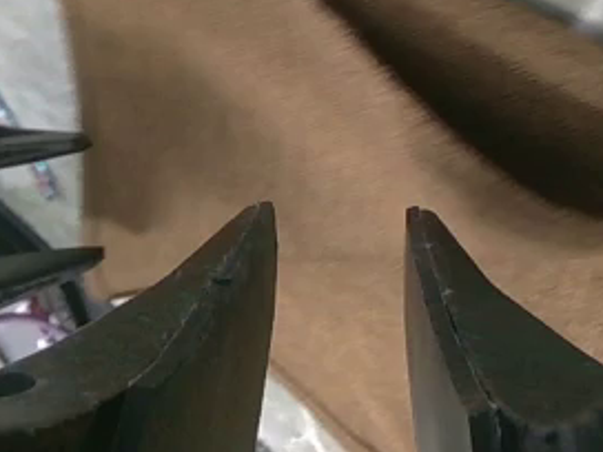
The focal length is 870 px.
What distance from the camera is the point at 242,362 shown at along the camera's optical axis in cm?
11.5

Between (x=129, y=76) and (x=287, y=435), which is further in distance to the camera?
(x=287, y=435)

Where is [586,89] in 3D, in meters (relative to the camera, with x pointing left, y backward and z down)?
(-0.051, -0.152, -0.024)

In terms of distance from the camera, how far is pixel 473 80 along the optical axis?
0.566 ft

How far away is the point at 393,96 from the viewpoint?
186 mm

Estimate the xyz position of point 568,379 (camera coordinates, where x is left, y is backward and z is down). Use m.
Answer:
(-0.024, -0.078, 0.014)

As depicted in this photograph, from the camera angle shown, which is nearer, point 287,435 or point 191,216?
point 191,216

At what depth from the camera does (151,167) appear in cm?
31.9

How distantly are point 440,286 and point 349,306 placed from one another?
0.604 ft

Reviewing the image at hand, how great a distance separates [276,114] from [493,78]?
0.278 ft

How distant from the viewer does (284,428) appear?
1.416 ft

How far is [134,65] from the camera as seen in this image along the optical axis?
28.3 centimetres

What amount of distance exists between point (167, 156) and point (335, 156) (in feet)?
0.316

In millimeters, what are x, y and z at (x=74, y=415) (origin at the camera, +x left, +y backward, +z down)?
(16, -65, 13)

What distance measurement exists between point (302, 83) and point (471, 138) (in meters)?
0.051

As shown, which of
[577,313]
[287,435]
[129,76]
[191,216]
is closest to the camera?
[577,313]

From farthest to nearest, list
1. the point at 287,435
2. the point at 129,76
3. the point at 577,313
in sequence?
the point at 287,435 > the point at 129,76 > the point at 577,313

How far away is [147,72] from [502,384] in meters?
0.224

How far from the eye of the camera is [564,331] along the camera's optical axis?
0.683 feet

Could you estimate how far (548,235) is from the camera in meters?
0.176

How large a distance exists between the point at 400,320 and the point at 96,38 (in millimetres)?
135

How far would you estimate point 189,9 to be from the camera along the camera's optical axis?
0.237 metres
